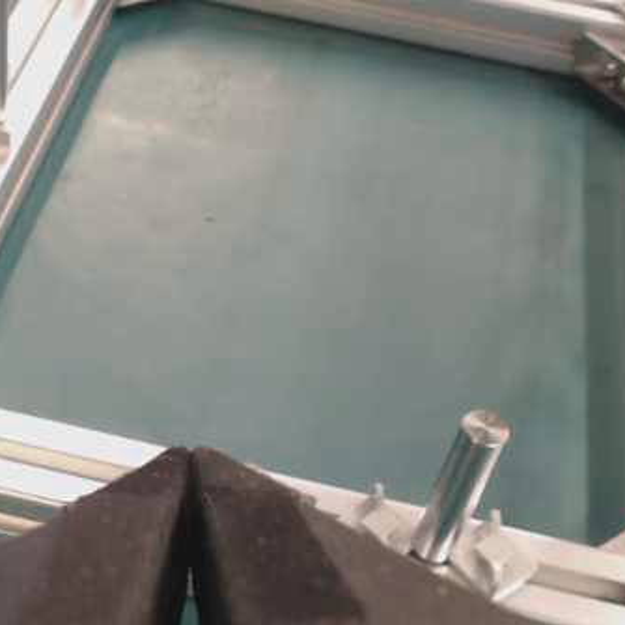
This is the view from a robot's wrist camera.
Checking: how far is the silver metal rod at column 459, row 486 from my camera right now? 31.1 cm
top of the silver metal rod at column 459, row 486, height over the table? 8.1 cm
